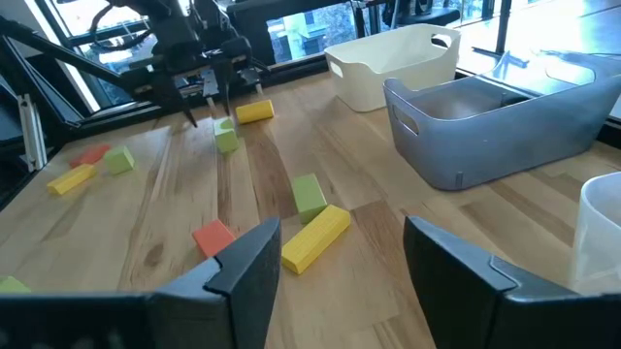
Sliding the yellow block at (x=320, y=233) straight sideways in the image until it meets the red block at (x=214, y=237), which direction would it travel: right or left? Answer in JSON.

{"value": "left"}

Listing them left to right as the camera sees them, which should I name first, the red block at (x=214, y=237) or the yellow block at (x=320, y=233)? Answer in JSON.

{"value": "the red block"}

